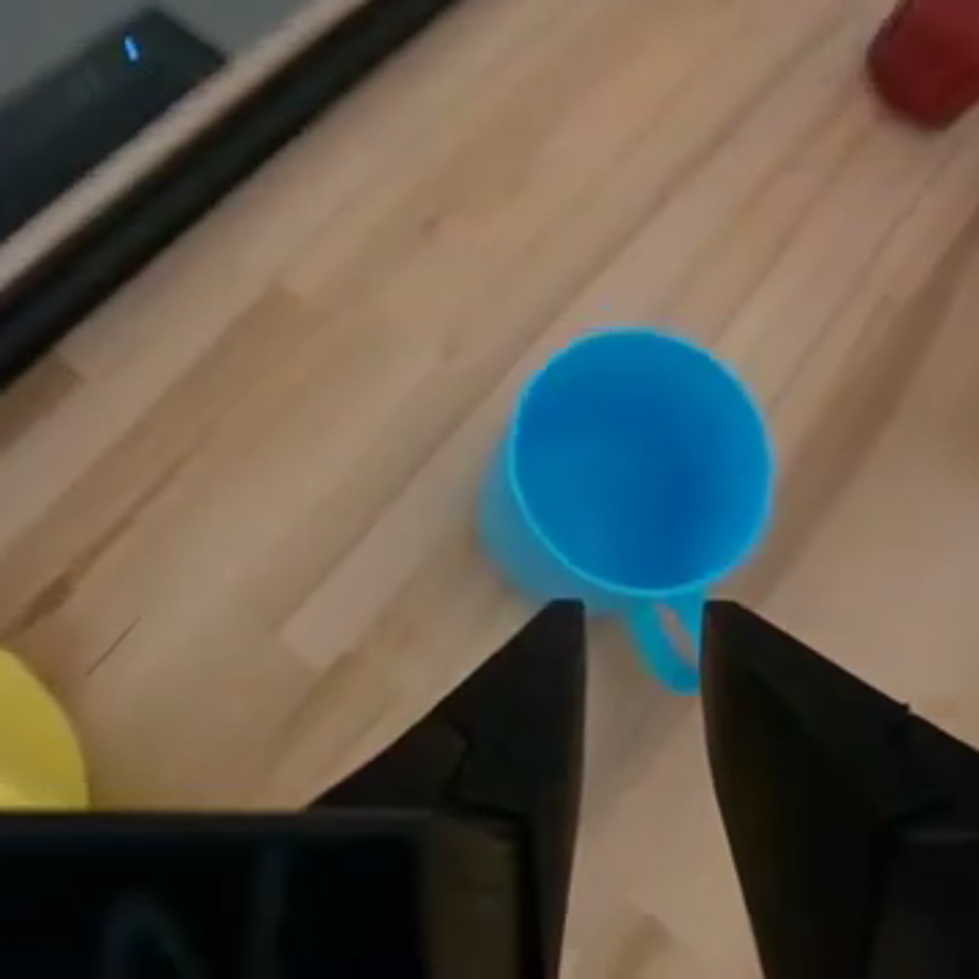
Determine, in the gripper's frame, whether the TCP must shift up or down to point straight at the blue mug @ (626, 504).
Down.

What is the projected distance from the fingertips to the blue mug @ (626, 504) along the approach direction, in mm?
228 millimetres.

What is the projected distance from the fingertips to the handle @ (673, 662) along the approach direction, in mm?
199 millimetres.

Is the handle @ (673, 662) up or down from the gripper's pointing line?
Down.

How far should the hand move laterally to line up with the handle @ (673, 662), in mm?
Right: 26 millimetres.

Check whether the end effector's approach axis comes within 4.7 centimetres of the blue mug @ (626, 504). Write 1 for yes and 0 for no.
0

